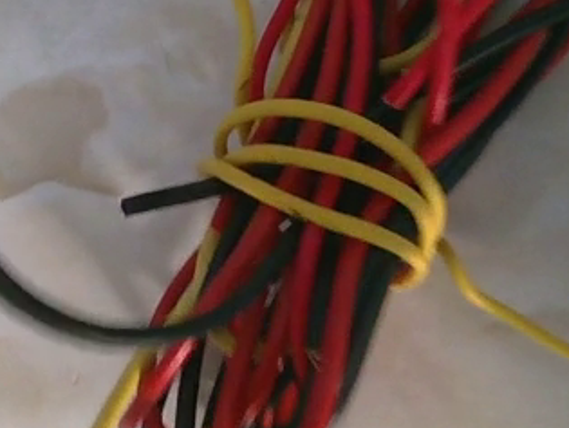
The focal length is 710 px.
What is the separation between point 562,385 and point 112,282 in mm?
93

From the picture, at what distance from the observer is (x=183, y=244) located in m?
0.149

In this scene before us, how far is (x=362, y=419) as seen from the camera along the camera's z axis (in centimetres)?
14.3

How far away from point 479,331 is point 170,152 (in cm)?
7.3

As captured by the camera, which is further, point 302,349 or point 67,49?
point 67,49

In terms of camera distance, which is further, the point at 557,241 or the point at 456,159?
the point at 557,241

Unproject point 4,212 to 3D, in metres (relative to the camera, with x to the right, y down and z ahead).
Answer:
(-0.062, 0.000, 0.153)

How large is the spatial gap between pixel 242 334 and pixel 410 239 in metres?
0.030

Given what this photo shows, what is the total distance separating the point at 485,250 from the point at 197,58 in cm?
7.2

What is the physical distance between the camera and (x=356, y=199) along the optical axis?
111 millimetres

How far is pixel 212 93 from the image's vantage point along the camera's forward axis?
0.152 metres

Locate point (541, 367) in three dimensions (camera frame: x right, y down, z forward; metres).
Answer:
(0.050, 0.030, 0.141)

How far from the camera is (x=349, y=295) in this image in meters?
0.105

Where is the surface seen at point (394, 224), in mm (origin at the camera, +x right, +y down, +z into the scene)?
(17, 2, 111)

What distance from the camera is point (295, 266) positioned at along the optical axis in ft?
0.352

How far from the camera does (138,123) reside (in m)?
0.152

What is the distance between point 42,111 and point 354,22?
0.247 ft

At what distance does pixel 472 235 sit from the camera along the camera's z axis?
0.476 feet

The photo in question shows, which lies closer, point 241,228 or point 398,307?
point 241,228

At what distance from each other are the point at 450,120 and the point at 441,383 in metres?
0.055

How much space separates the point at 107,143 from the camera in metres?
0.153
